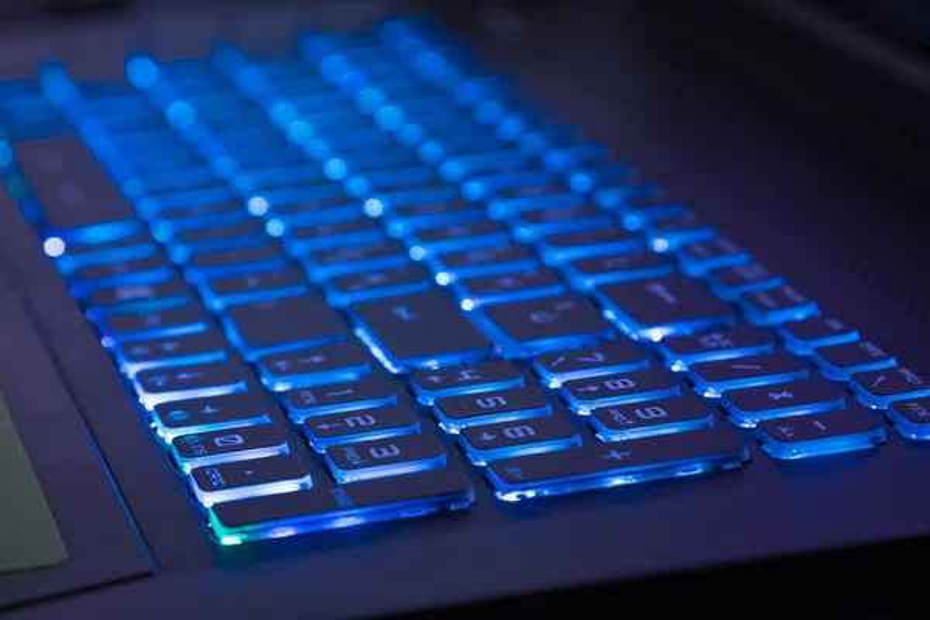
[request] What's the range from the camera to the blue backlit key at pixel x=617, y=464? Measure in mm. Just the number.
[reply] 262
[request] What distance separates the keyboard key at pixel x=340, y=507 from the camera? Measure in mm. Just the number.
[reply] 250
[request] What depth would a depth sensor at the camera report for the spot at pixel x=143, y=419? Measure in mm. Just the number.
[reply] 275
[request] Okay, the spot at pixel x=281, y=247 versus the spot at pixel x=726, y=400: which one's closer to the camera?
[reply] spot at pixel x=726, y=400
